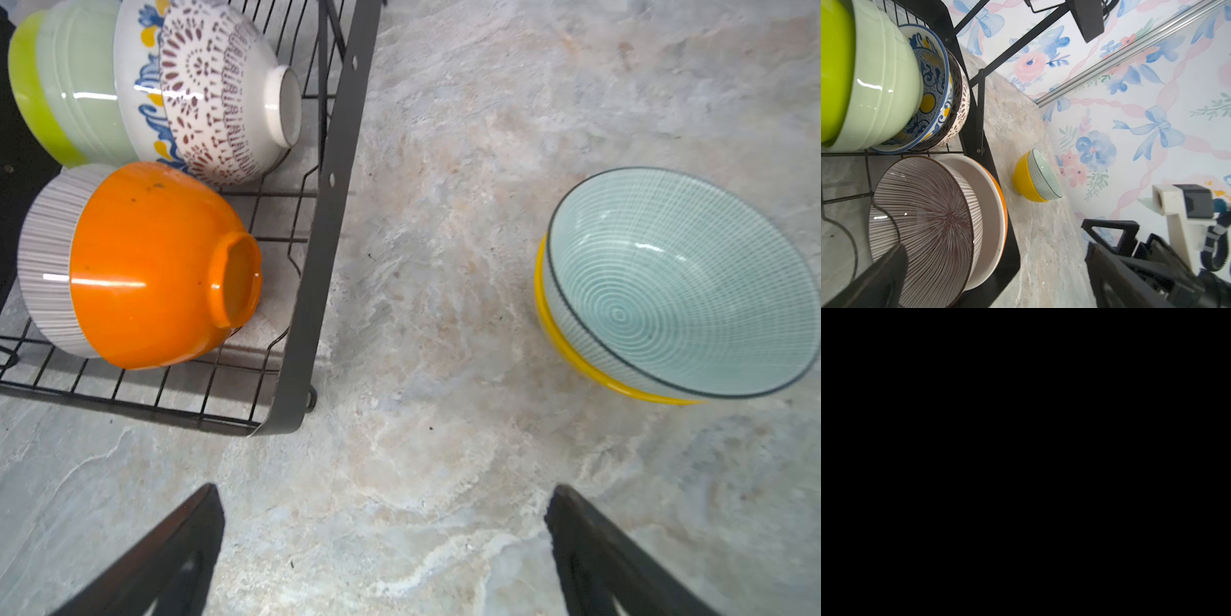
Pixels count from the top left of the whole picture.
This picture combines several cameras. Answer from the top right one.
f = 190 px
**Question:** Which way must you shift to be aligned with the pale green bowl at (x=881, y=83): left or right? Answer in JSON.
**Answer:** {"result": "left"}

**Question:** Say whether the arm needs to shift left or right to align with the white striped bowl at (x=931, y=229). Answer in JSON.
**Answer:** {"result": "left"}

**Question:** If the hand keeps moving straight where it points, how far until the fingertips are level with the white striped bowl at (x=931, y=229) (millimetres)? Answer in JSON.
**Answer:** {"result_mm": 62}

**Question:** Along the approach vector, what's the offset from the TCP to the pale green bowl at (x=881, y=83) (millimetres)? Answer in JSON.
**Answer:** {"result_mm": 61}

